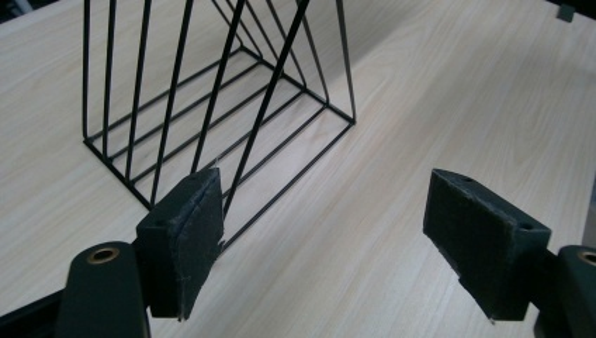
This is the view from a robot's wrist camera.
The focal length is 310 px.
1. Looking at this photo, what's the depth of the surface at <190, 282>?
Approximately 7.4 cm
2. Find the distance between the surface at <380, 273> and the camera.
Approximately 23.5 cm
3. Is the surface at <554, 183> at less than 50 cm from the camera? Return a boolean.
True
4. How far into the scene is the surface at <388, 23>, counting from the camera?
Approximately 40.7 cm
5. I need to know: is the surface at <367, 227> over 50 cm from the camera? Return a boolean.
False
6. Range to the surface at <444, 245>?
Approximately 9.0 cm
